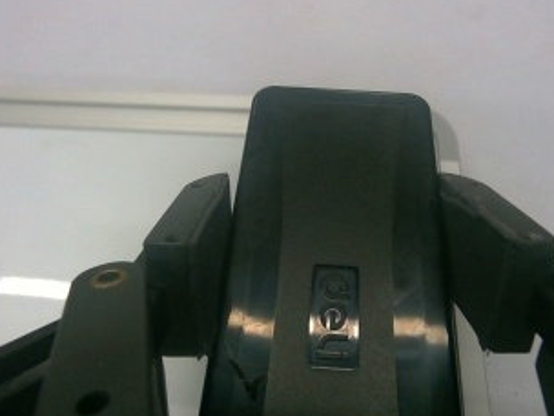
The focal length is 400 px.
Guess how far the dark eraser @ column 338, row 263 is from the lens.
=> Around 0.083 meters.
Which one is closer up, the surface at column 112, row 163 or the surface at column 206, row 238?
=> Looks like the surface at column 206, row 238.
Tell me the distance between the camera and the surface at column 84, row 22.
=> 0.190 meters, roughly.
how far past the surface at column 243, row 334 is the surface at column 55, row 159, depth-wise
=> That's about 0.067 meters.
How far is the dark eraser @ column 338, row 263 away from the surface at column 84, row 22?
=> approx 0.178 meters
Measure the surface at column 55, row 159 to the surface at column 112, row 163, straight line.
=> 0.021 meters or so.
